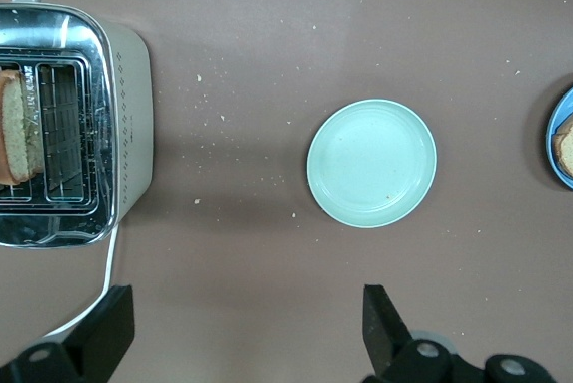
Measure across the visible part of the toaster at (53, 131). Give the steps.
Physical span ≈ 24.3 cm
Opposite edges: (43, 3), (63, 245)
Span in pixels = √((63 - 43)² + (245 - 3)²) = 243 px
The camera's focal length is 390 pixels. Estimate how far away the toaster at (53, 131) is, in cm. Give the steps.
Depth = focal length × physical span / span in pixels = 390 × 24.3 / 243 = 39.0 cm
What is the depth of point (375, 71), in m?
0.580
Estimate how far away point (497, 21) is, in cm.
57.7
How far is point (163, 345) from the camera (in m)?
0.640
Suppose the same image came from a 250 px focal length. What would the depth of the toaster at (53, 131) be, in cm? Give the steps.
Depth = focal length × physical span / span in pixels = 250 × 24.3 / 243 = 25.0 cm
